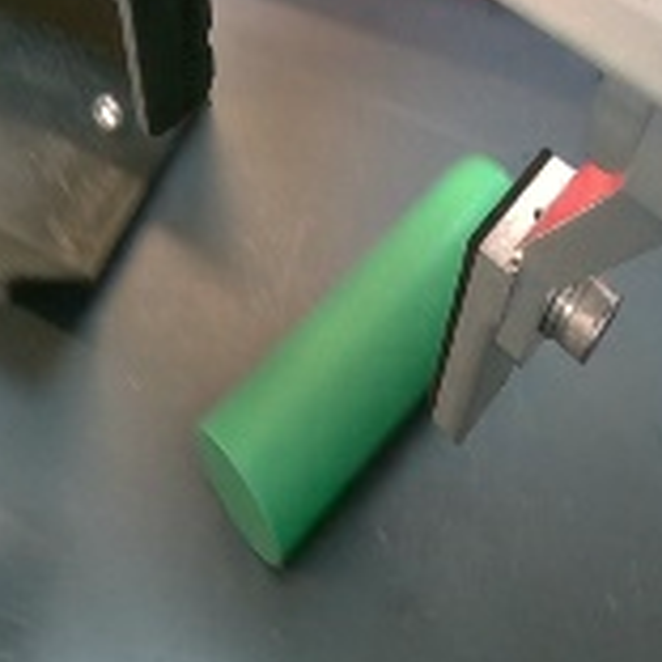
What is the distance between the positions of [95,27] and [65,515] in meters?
0.136

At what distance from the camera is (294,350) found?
164mm

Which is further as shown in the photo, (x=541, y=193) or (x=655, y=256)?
(x=655, y=256)

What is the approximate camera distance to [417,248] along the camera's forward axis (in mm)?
178

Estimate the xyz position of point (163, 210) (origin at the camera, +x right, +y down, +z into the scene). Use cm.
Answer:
(-5.7, -3.1, 22.1)

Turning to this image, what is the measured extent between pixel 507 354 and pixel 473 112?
14.2 cm

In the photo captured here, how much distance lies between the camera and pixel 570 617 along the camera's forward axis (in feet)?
0.557

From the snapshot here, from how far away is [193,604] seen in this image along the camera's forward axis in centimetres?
16.5

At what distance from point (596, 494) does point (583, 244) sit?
10.0 centimetres

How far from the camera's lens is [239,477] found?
0.490ft

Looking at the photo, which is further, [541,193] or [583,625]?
[583,625]

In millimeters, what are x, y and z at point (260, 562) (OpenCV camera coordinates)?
(-18, 45, 171)

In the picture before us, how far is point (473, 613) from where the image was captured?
0.169 meters

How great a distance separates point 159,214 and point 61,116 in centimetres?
4.7

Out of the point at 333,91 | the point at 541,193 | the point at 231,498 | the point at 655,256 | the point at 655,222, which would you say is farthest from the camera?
the point at 333,91

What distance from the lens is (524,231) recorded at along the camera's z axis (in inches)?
4.42

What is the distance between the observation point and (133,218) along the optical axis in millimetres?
218

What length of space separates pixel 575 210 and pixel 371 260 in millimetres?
82

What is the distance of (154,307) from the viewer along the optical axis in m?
0.204

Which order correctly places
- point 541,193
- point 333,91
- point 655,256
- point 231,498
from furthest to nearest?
point 333,91, point 655,256, point 231,498, point 541,193

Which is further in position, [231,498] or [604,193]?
[231,498]

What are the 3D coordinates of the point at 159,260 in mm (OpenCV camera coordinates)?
(-56, -17, 212)

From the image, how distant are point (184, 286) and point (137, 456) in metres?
0.046
